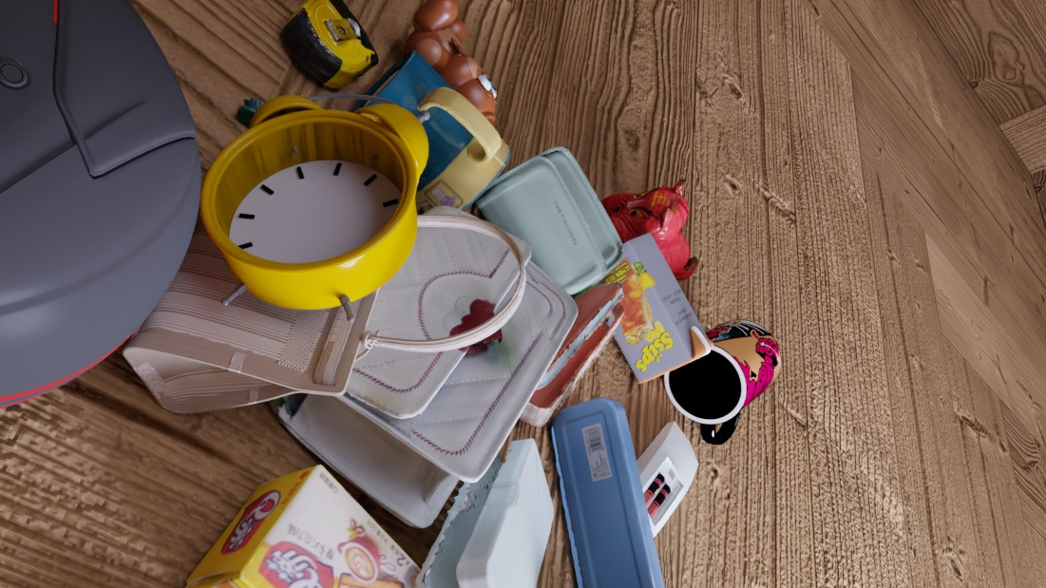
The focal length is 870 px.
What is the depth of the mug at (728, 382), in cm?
87.8
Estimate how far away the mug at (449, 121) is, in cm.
65.6
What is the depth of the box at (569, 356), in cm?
73.9
